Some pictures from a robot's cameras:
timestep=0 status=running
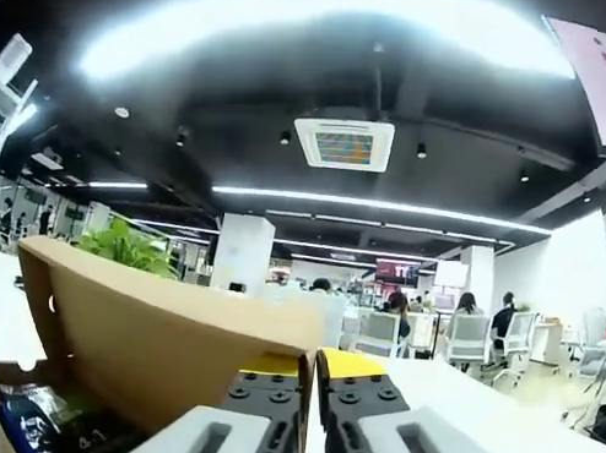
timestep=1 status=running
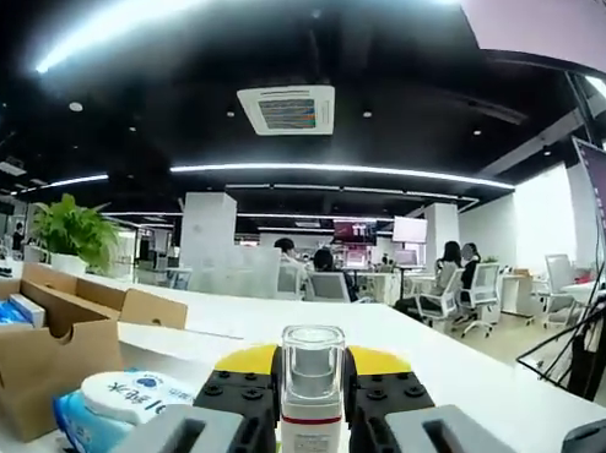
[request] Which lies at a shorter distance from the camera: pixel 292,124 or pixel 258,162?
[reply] pixel 292,124
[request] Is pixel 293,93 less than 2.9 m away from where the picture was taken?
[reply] Yes
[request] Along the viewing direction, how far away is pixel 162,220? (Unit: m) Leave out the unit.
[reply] 4.67
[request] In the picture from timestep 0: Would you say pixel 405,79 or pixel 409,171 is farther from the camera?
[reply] pixel 409,171
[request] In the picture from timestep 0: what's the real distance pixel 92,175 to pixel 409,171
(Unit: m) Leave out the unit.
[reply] 6.12
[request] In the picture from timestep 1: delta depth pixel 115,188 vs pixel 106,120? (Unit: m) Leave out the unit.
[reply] 1.93
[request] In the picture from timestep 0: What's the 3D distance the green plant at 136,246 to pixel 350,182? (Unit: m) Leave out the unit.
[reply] 3.31
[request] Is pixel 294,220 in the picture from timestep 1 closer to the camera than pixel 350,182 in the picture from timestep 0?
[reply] No
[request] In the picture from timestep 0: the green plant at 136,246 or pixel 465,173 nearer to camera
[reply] green plant at 136,246
